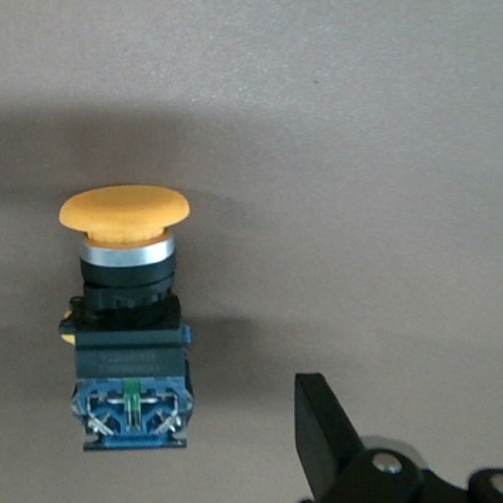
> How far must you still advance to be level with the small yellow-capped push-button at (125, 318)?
roughly 0.7 centimeters
